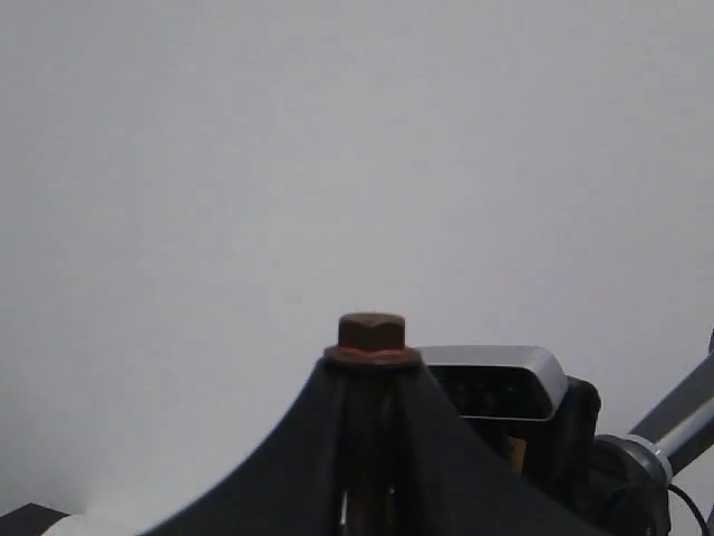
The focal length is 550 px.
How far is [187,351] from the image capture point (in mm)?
668

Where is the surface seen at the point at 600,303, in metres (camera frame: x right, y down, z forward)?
(0.246, 0.060, 0.564)

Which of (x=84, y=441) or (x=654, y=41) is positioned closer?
(x=654, y=41)

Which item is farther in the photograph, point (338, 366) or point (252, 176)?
point (252, 176)

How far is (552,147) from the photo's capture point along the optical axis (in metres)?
0.563

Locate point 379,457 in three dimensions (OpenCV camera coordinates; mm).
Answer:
(4, 40, 104)

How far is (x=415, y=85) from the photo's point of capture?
0.586 metres

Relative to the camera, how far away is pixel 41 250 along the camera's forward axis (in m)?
0.701

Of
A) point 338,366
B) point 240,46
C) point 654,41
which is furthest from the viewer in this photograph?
point 240,46

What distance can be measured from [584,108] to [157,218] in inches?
19.30

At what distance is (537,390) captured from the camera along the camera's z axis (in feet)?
0.731

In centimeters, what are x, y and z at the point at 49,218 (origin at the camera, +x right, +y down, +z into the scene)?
(-38.6, -3.2, 69.5)

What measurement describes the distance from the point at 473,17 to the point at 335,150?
0.198 meters

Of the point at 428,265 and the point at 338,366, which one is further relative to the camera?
the point at 428,265

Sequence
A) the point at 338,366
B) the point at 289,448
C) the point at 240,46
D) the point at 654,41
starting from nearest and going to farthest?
the point at 289,448 < the point at 338,366 < the point at 654,41 < the point at 240,46

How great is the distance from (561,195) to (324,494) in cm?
54.4

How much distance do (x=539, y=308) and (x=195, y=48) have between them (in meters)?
0.478

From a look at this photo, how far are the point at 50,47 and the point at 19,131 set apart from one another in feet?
0.365

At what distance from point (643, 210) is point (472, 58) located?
22.9 cm

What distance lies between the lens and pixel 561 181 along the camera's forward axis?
0.564 meters

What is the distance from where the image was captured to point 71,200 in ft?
2.253

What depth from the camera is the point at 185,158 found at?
651 millimetres

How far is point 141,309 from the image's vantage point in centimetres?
67.7
